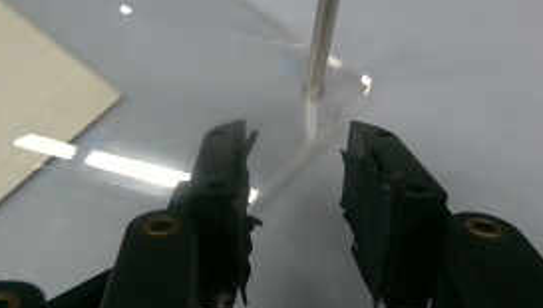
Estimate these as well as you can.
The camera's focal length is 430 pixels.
Estimate depth: the surface at x=534, y=64. Report lengths in centimetres. No need to be exact.
17 cm
distance camera the surface at x=189, y=18
Report lengths in centimetres. No need to be exact.
18 cm
how far is the surface at x=82, y=301 from the surface at x=189, y=18 in real life
Report lengths in centimetres. No need to be exact.
14 cm
